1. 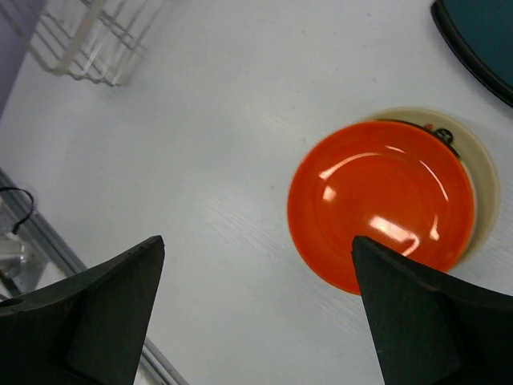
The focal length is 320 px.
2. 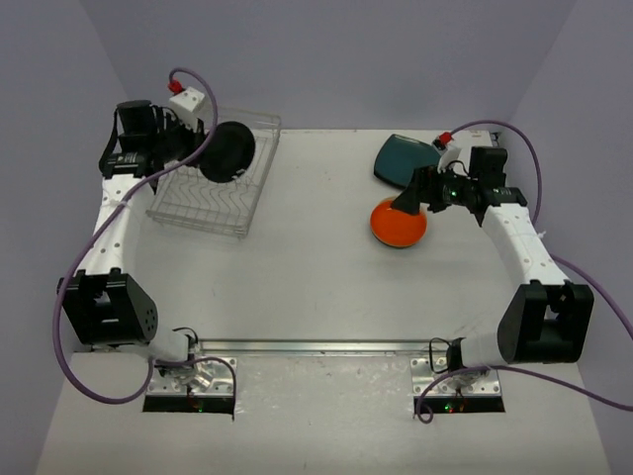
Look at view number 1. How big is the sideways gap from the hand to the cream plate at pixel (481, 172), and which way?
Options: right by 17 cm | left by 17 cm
right by 17 cm
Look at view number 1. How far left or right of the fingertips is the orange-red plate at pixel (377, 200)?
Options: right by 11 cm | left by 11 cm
right by 11 cm
